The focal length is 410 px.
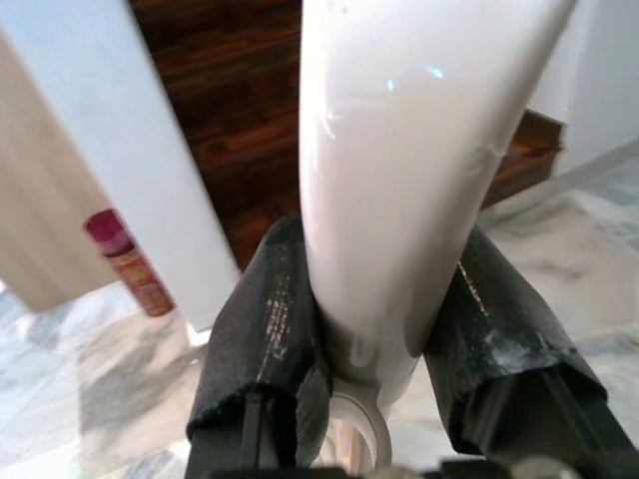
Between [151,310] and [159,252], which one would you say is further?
[151,310]

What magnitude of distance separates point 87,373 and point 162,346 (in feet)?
0.622

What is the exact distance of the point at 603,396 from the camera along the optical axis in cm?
7.5

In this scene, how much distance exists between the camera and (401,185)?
0.069 meters

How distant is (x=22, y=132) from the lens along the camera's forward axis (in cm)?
91.3

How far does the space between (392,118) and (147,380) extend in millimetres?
1054

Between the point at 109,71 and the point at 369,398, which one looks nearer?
the point at 369,398

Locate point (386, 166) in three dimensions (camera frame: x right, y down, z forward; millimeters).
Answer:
(11, -11, 68)

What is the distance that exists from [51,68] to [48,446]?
79.7 cm

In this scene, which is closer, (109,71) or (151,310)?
(109,71)

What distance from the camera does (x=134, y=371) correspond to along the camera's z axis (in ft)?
3.241

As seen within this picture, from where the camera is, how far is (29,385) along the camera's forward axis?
40.01 inches

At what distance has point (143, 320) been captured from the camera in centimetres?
111.1

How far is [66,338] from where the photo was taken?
1.117 metres

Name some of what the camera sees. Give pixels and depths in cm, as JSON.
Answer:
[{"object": "cream dustpan handle", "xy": [418, 151], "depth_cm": 6.6}]

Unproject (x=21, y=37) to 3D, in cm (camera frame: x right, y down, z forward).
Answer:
(-37.6, -24.9, 51.8)

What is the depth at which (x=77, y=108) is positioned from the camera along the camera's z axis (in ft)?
1.917

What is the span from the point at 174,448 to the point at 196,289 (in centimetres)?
32.6
